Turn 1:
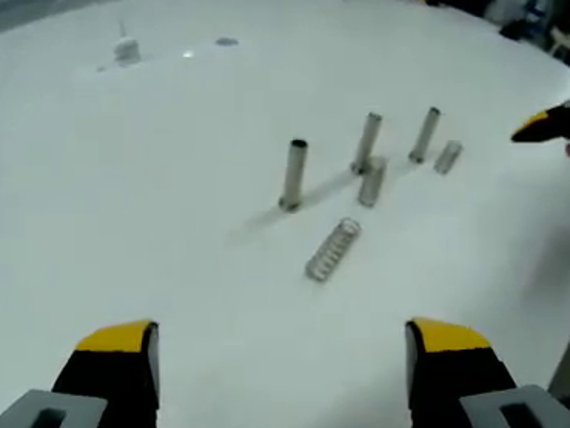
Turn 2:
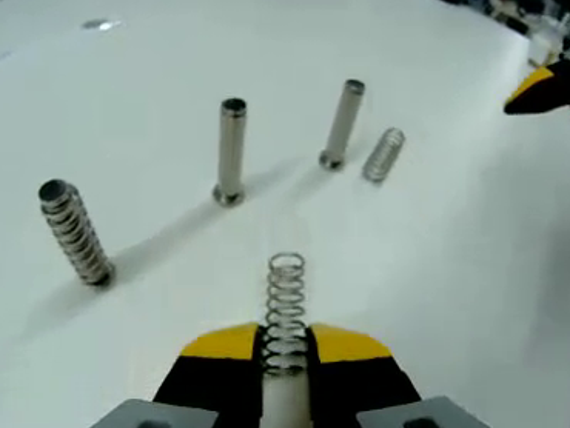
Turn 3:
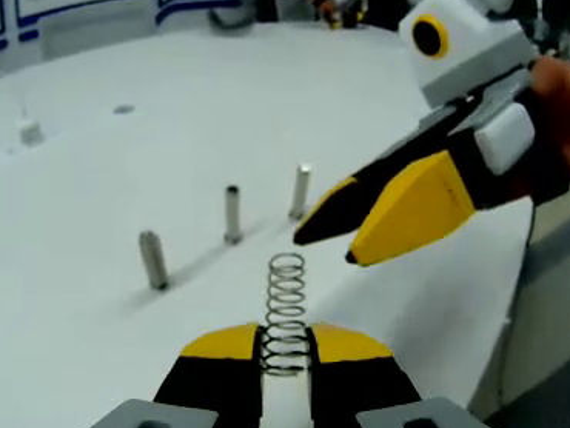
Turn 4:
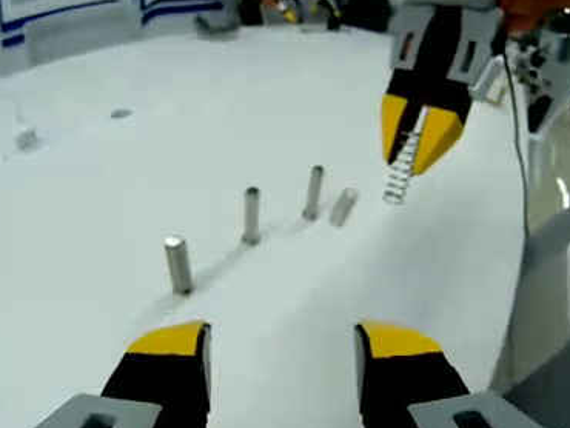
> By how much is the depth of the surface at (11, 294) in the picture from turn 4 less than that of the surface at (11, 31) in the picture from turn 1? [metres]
0.355 meters
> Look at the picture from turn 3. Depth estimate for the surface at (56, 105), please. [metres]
about 0.485 meters
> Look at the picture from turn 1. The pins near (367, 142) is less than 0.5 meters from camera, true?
yes
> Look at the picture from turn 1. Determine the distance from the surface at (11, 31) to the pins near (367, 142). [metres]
about 0.981 meters
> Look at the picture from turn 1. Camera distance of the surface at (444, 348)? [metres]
about 0.086 meters
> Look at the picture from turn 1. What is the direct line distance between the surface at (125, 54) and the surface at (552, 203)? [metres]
about 0.581 meters
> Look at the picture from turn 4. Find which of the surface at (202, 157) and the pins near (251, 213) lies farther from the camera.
the surface at (202, 157)
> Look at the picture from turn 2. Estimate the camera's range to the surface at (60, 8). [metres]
about 0.371 meters
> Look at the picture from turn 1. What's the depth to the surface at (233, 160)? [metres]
about 0.279 meters
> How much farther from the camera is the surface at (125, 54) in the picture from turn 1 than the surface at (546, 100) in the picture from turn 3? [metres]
0.242 meters
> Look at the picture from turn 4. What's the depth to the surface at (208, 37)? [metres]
about 0.999 meters
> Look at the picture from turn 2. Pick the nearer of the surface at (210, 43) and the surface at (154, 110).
the surface at (154, 110)
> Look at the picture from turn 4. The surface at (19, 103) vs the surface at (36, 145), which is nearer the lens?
the surface at (36, 145)
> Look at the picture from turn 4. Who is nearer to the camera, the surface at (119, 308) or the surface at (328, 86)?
the surface at (119, 308)
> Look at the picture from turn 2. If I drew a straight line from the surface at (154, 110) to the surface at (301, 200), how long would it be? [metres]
about 0.127 meters
